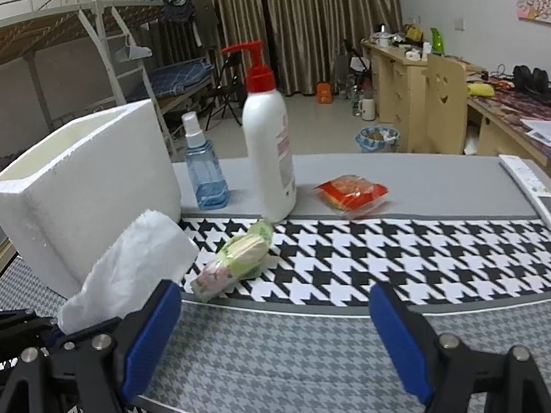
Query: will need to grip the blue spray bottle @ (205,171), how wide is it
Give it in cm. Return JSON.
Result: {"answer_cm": 4.1}
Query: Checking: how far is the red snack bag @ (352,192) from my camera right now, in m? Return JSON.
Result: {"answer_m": 0.318}
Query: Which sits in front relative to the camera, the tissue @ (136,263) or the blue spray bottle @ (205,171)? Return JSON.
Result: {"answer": "tissue"}
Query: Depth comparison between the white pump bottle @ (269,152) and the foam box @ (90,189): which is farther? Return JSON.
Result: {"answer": "white pump bottle"}
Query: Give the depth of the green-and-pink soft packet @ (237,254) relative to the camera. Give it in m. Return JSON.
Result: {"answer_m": 0.246}
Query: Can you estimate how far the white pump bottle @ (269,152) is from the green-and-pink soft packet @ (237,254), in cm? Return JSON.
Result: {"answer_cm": 10.5}
